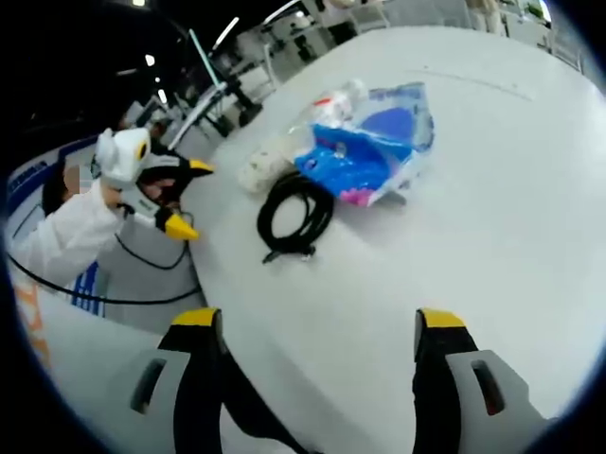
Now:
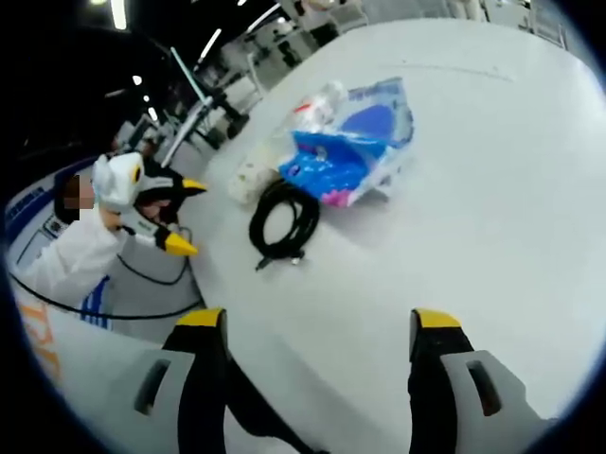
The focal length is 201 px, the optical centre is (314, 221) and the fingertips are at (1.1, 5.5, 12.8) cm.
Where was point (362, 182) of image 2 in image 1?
[385, 183]
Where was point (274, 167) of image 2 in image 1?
[289, 159]
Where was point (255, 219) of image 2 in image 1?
[263, 210]
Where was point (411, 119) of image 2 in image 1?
[432, 125]
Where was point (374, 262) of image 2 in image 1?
[386, 264]
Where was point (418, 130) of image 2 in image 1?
[438, 137]
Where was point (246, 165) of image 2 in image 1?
[260, 154]
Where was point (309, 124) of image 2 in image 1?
[328, 119]
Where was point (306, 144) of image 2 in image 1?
[325, 138]
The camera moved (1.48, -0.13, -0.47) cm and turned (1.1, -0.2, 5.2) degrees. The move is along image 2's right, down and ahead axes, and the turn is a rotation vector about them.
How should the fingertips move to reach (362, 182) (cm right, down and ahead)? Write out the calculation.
In image 1: (385, 183)
Lens distortion: too large to triangulate
Depth by eye ~ 15.7 cm
Right of the camera ~ 3.9 cm
Down from the camera ~ -3.2 cm
Offset = (right, down, depth) - fingertips = (3.9, -3.2, 15.7) - (1.1, 5.5, 12.8) = (2.8, -8.7, 2.9) cm
Between the fingers? no
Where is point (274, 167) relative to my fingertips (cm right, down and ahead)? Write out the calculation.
In image 1: (289, 159)
Lens distortion: small
With the camera's turn undone = (289, 159) rotated by (-1.1, 0.2, -5.2) degrees = (285, 166)
Parallax in x = 285 - 274 = 11 px
Pixels from centre = 285 - 314 = -29 px
Depth = (focal length * move right - pixels from centre * move ahead) / parallax = (201 * 1.48 - (-29) * (-0.47)) / 11 = (297.48 - 13.63) / 11 = 283.85 / 11 = 25.8 cm
Right of the camera ~ -5.3 cm
Down from the camera ~ -7.1 cm
Offset = (right, down, depth) - fingertips = (-5.3, -7.1, 25.8) - (1.1, 5.5, 12.8) = (-6.4, -12.6, 13.0) cm
Between the fingers? no
